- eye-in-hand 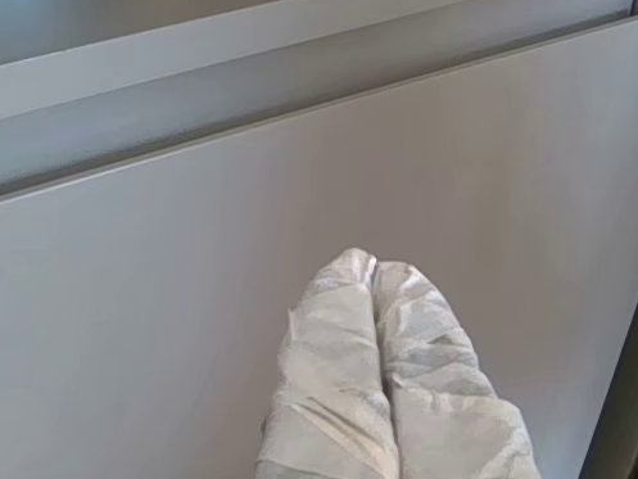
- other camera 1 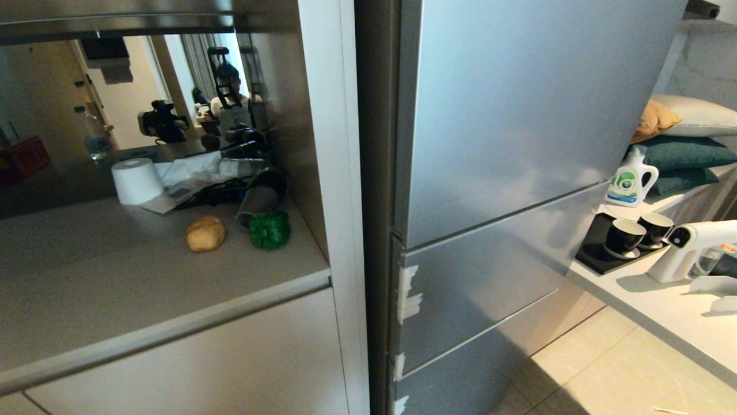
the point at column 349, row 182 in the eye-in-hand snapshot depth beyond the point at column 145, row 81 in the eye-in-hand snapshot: 7 centimeters.
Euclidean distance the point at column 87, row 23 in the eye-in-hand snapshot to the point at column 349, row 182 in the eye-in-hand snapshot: 13 centimeters.
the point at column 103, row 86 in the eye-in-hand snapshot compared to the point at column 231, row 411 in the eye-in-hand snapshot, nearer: The point at column 103, row 86 in the eye-in-hand snapshot.
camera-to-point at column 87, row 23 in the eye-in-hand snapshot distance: 28 centimeters.
